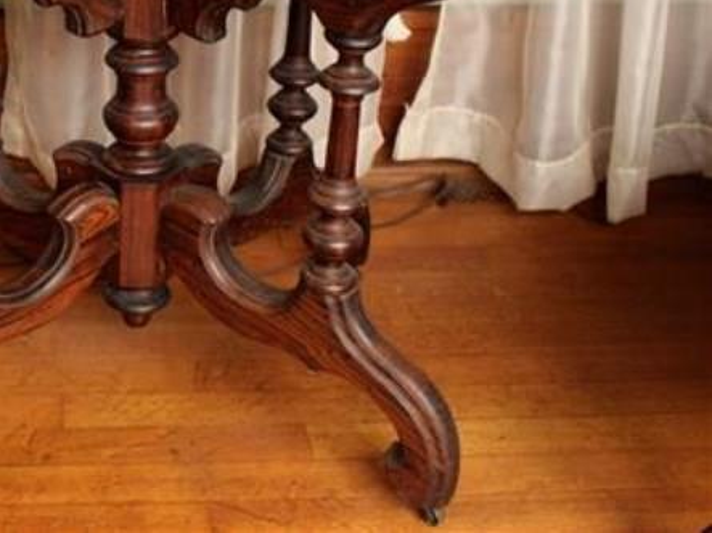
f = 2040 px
- Find the depth of the table leg foot @ x=319, y=341. Tell me briefly.
- Depth: 1.52 m.
- Depth estimate for the turned wooden spindle @ x=142, y=81, please. Tell me briefly.
- Somewhere near 1.52 m.
